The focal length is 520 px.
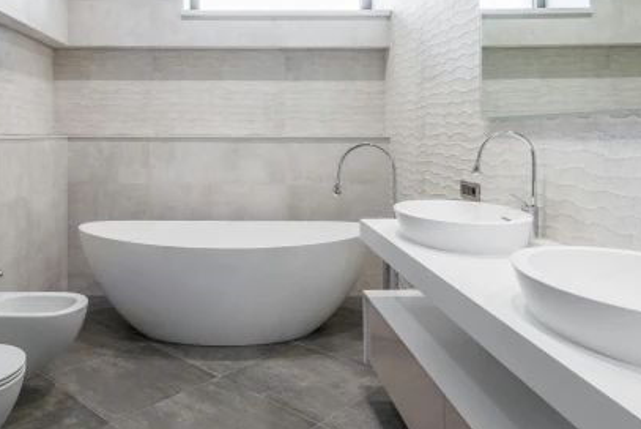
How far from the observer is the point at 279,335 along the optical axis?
2.86 metres

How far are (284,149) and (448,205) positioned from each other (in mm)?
1591

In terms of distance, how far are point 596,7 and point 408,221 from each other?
85cm

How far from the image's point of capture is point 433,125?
2.88 m

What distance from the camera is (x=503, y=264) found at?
63.8 inches

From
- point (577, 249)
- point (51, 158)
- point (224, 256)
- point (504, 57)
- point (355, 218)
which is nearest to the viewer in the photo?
point (577, 249)

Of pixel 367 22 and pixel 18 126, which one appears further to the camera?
pixel 367 22

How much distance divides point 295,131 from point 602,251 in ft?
8.07

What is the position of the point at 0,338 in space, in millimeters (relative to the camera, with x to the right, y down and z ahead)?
(-1325, 513, 2036)

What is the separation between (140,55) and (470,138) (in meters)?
2.22

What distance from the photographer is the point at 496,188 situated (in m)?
2.33

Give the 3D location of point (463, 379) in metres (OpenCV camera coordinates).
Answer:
(0.37, 0.43, 1.58)

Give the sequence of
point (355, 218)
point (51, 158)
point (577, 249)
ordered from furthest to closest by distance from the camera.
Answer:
point (355, 218) → point (51, 158) → point (577, 249)

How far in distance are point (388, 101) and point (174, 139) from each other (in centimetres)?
150

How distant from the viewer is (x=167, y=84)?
3.39 m

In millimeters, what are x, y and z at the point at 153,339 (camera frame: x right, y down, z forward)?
(-929, 676, 2841)

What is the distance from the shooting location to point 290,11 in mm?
3376

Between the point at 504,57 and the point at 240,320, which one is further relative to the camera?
the point at 240,320

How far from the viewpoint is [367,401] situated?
2.41 meters

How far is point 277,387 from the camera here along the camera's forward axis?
8.04 feet

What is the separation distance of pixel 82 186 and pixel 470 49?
8.44ft

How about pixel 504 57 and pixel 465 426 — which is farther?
pixel 504 57

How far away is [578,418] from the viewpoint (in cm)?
95
